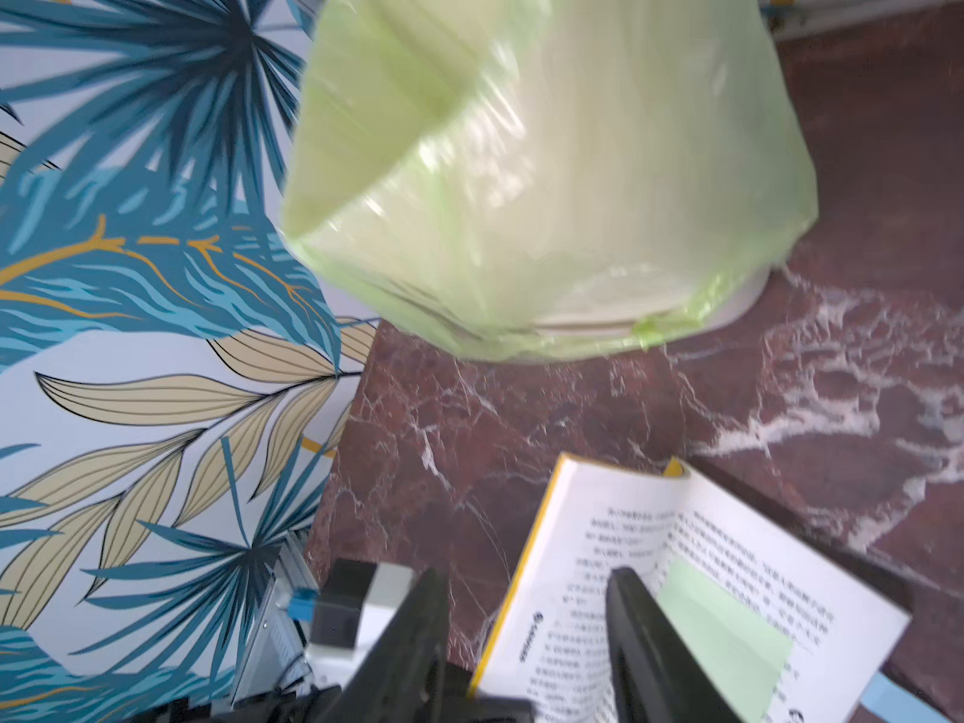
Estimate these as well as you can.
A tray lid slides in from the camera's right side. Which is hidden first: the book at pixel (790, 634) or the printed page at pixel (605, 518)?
The book.
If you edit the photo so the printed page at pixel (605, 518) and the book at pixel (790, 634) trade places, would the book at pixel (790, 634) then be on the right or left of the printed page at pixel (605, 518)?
Left.
